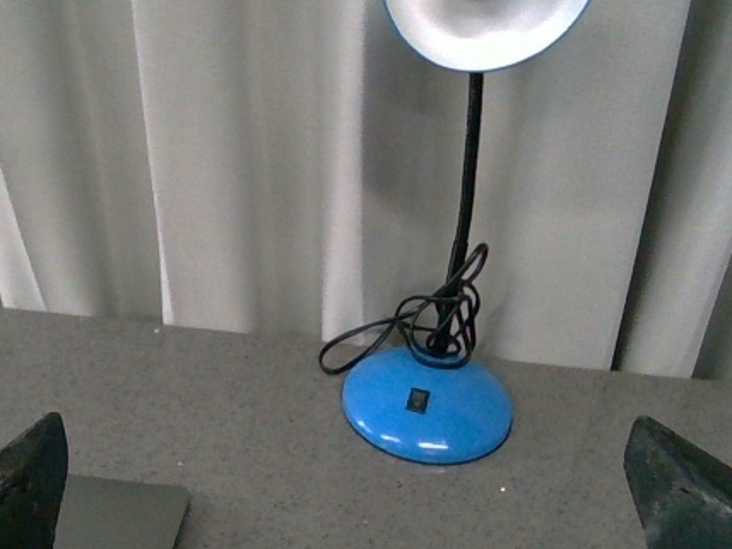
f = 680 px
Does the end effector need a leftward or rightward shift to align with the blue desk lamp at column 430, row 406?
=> Right
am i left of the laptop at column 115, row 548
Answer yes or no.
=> No
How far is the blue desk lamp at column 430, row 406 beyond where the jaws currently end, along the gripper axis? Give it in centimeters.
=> 33.1 cm
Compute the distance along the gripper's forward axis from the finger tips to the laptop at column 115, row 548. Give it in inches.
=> 8.3 in
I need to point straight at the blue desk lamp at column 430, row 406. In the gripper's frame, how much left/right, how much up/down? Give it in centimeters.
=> 10.8 cm to the right / 27.8 cm down
